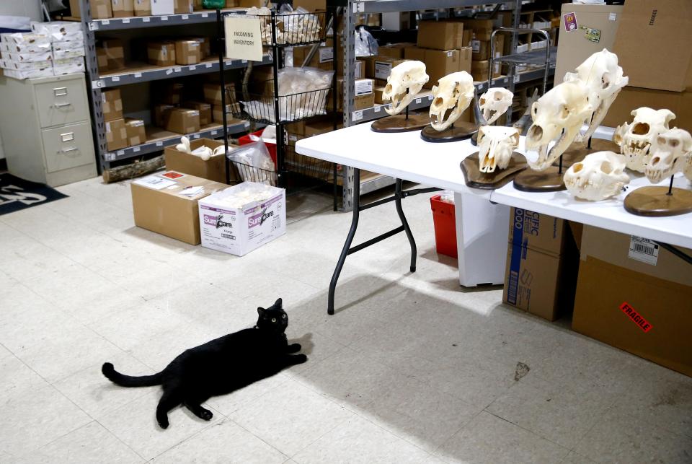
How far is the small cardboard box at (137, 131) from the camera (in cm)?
503.9
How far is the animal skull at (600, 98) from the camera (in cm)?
210.5
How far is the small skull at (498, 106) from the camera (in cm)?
272.5
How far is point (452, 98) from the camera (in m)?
2.70
